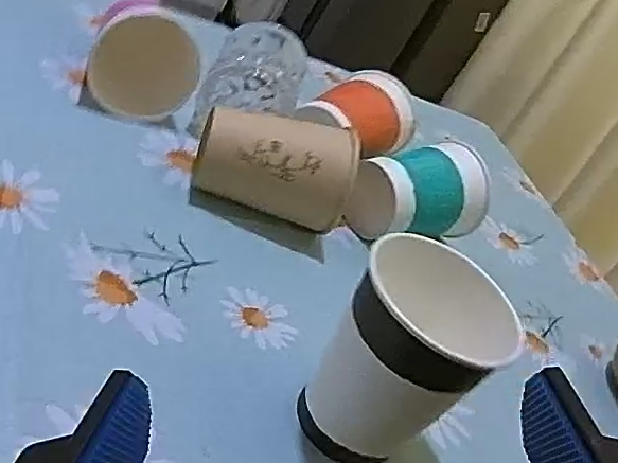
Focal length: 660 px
Operator: Which way must the camera pan, left or right, for the black-banded paper cup @ [417, 373] to leave the frame without ever passing the middle?
Robot: left
Operator: If the right half of the photo were blacked out, could you still see the black-banded paper cup @ [417, 373]?
Robot: no
Operator: Which is horizontally closer to the image's left edge, the beige mug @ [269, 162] or the orange cup @ [375, 105]?
Robot: the beige mug
Operator: To line the beige mug up horizontally with the orange cup @ [375, 105] in the image, which way should it not slide, left or right?
Robot: left
